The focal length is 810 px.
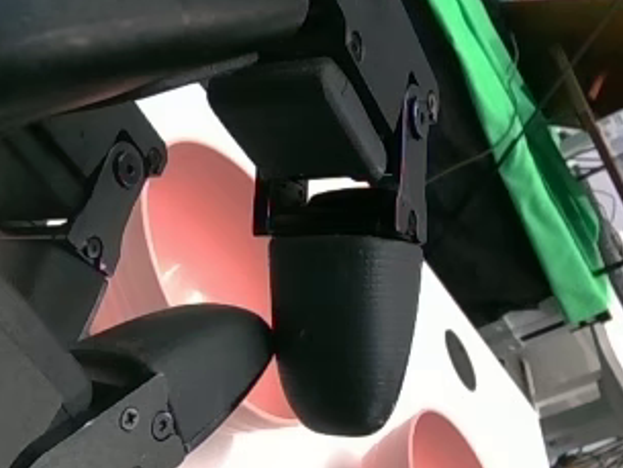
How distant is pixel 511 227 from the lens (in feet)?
3.481

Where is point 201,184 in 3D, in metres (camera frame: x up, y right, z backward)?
(0.020, -0.046, -0.336)

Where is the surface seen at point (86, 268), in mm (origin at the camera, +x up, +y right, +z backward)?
(-6, -36, -131)

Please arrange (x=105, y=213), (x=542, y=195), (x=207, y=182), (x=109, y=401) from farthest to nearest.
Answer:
(x=542, y=195)
(x=207, y=182)
(x=105, y=213)
(x=109, y=401)

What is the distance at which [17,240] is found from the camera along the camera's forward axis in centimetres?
12.9

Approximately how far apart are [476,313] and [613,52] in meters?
0.434

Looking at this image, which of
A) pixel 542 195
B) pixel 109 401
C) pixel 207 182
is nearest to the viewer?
pixel 109 401

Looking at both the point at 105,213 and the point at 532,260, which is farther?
the point at 532,260

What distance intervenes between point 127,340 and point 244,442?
25.5 centimetres

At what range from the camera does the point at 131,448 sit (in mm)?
108

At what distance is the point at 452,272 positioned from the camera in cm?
109.3

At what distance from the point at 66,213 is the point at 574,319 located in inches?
43.06

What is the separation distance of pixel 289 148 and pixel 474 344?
691 mm

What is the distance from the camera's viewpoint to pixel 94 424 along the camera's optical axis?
0.102m

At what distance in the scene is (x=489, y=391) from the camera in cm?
76.4

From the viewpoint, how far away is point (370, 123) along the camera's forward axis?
0.134 metres

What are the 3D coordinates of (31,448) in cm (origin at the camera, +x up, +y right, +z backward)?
(-2.5, -3.3, -9.5)

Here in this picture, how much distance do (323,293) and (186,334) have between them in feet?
0.091

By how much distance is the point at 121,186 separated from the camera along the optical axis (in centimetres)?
13.7

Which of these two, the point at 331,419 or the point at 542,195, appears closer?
the point at 331,419

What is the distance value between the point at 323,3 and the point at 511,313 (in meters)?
1.098

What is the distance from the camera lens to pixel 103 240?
0.134 metres
